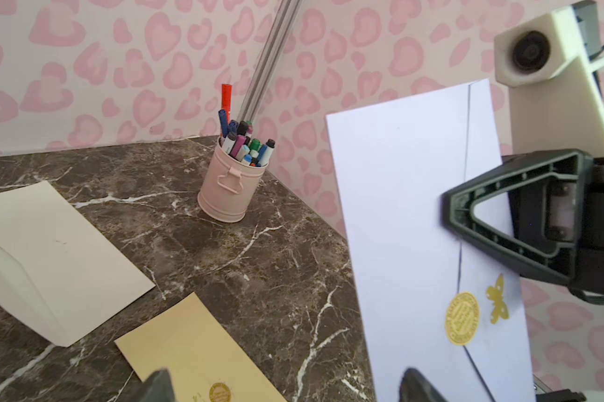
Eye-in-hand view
<question>Suppose you skip the envelope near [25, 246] except when it is nearer the camera than the gold seal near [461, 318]. Do you skip the envelope?
Options: yes | no</question>
<answer>yes</answer>
<question>If a hook dragged the envelope horizontally until it reached the nearer side edge of the picture, would it move left or right?
Options: left | right</question>
<answer>left</answer>
<question>Which wording, closer to or farther from, turns 'the envelope is ___ the lens than the gold seal' into a correct statement?
Options: farther from | closer to</question>
<answer>farther from</answer>
<question>Taking x as the pixel column, increasing rightward, which object would argmax over x return: the envelope or the gold seal?
Options: the gold seal | the envelope</question>
<answer>the gold seal</answer>
<question>Relative to the gold seal, is steering to the right a move toward or away from it?
Options: away from | toward</question>
<answer>toward</answer>
<question>If this photo were flipped upside down, would the gold seal appear below the envelope?
Options: yes | no</question>
<answer>no</answer>
